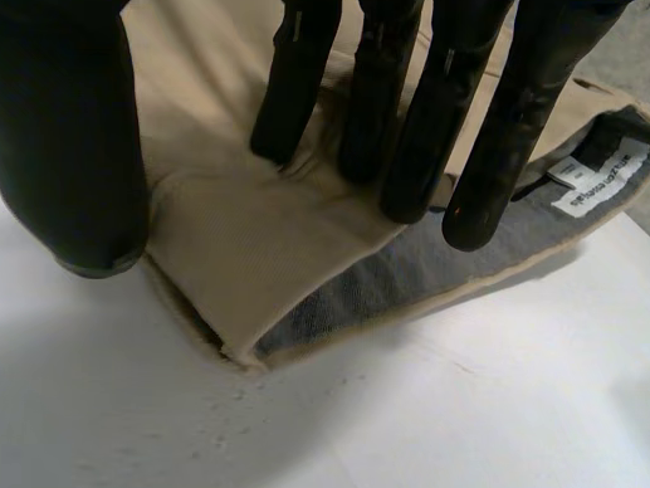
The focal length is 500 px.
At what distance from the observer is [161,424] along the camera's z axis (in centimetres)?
10.0

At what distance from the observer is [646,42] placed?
1.709 ft

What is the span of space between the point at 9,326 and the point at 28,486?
3.2cm

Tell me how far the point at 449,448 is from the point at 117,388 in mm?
94

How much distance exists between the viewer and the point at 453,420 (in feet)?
0.494

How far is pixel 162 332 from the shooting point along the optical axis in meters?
0.115

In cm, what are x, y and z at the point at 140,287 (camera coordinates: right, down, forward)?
(-4.5, 1.1, 11.9)

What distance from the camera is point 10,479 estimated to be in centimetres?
8.0

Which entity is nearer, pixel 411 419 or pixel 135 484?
pixel 135 484

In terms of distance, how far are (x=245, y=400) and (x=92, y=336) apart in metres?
0.037

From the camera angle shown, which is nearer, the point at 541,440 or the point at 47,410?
the point at 47,410

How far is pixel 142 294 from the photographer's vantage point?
0.119 m

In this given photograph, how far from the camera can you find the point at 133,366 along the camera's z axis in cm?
10.6

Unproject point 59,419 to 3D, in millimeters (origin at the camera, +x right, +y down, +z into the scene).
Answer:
(-50, 33, 90)

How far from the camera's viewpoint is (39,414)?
0.089 m

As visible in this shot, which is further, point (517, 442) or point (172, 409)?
point (517, 442)

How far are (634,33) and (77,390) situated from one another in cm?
62.0
